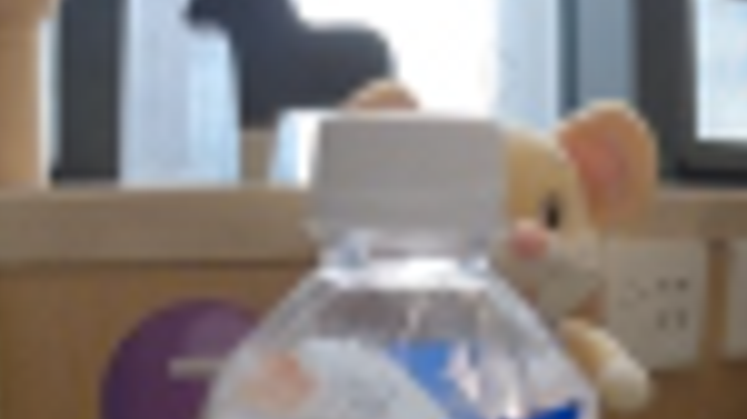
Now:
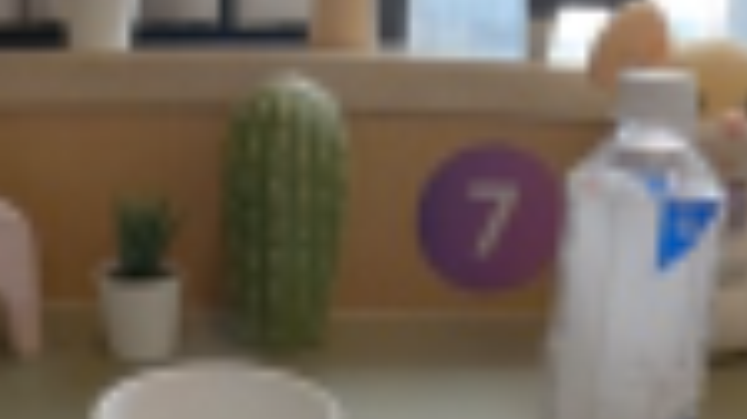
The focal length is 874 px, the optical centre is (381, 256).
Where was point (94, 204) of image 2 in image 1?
out of view
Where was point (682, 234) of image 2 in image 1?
out of view
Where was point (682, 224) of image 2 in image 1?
out of view
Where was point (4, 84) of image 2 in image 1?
out of view
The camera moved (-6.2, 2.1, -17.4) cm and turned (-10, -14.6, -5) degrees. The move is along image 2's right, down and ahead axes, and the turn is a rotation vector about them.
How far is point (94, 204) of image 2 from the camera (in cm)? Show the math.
Same point in image 1: out of view, so can't triangulate
Estimated depth ≈ 65.2 cm
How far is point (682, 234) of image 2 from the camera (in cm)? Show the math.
Same point in image 1: out of view, so can't triangulate
Estimated depth ≈ 28.5 cm
